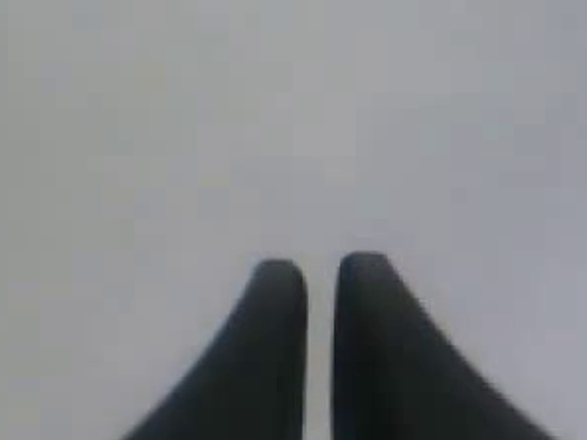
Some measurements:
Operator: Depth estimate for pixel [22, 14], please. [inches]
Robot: 28.0 in
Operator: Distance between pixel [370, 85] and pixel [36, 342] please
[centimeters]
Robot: 41.8 cm
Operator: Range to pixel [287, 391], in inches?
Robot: 3.5 in
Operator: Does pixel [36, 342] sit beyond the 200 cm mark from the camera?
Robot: No
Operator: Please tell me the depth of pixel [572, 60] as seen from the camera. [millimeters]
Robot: 710 mm
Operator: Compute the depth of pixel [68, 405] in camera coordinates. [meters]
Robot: 0.994 m
